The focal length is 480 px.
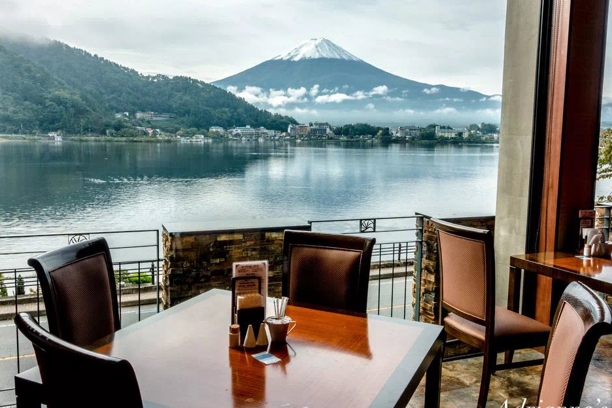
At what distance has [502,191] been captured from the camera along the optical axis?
144 inches

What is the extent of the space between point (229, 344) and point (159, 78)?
109 inches

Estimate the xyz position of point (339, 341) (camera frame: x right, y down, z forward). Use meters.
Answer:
(0.11, 0.47, 1.64)

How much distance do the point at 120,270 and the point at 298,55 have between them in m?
3.69

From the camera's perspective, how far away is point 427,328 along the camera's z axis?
1.77 m

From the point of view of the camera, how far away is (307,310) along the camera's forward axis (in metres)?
1.95

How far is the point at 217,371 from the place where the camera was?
1.39m

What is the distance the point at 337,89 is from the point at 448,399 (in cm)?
364

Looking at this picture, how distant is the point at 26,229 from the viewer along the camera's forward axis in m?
2.82

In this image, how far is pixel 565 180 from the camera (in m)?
3.28

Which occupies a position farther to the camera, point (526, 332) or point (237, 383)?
point (526, 332)

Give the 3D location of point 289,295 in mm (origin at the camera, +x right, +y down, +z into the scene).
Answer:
(-78, 432, 2269)

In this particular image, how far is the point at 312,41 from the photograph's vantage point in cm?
553

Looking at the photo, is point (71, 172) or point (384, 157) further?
point (384, 157)

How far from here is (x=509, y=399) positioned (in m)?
2.77

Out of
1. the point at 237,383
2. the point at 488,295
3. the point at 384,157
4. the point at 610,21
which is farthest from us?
the point at 384,157

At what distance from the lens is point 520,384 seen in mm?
2964

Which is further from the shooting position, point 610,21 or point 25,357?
point 25,357

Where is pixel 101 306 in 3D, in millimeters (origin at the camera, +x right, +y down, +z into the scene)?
(-838, 421, 1927)

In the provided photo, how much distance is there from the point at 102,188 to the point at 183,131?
4.55ft

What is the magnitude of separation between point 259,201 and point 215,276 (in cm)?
200

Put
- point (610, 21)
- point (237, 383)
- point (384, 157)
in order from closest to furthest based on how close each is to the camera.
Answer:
1. point (237, 383)
2. point (610, 21)
3. point (384, 157)

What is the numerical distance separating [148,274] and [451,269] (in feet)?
10.3
